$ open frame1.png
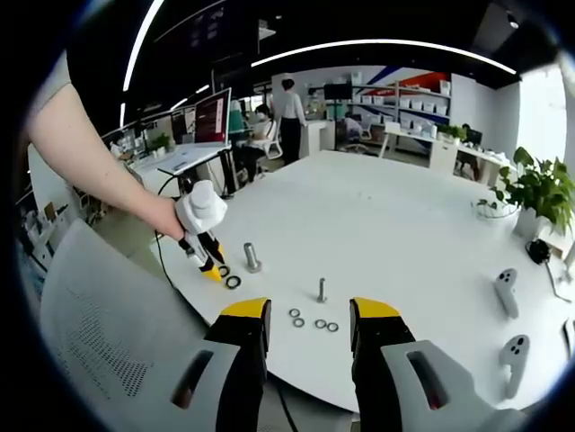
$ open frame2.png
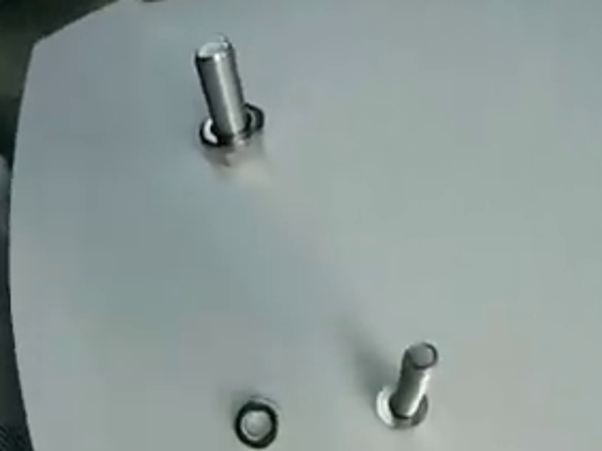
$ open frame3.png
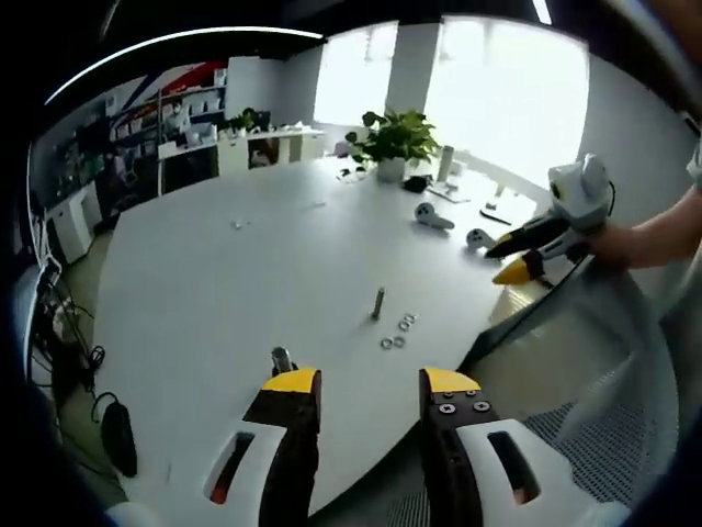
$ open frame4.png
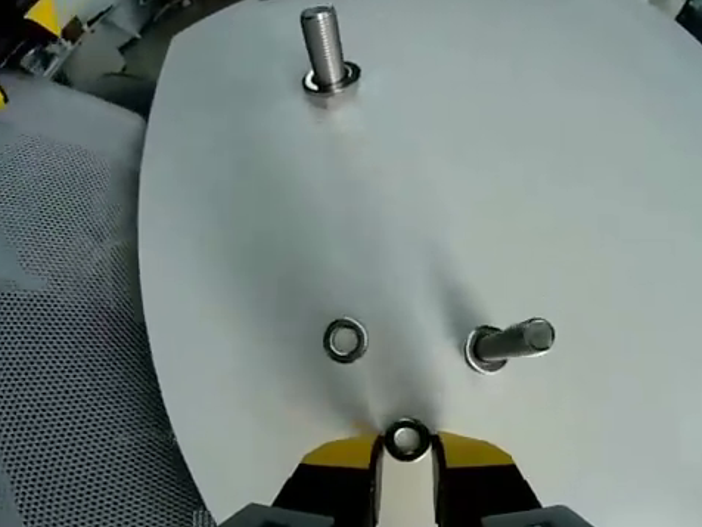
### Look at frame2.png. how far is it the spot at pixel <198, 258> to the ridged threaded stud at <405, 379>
12.2 cm

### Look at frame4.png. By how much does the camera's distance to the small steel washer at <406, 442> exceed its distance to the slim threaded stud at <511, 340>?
3.4 cm

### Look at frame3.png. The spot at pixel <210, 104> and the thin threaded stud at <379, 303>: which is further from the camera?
the spot at pixel <210, 104>

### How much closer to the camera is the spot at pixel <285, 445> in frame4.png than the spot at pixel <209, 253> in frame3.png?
32.2 cm

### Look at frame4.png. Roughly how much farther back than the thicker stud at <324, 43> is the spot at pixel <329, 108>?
3.9 cm

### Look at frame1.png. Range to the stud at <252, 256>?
35.9 cm

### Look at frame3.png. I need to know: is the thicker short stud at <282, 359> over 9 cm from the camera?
yes

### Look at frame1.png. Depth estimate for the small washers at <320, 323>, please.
26.8 cm

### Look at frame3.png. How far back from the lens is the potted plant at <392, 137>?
85.1 cm

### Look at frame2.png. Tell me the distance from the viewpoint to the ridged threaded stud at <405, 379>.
11.9 cm

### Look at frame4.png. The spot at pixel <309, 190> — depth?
15.6 cm

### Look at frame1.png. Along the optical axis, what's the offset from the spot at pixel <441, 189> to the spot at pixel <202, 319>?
-39.9 cm

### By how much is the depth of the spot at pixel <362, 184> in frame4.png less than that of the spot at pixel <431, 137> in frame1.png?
216.8 cm

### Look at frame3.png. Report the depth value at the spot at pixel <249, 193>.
73.3 cm

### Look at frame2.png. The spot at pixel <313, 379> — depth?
16.8 cm

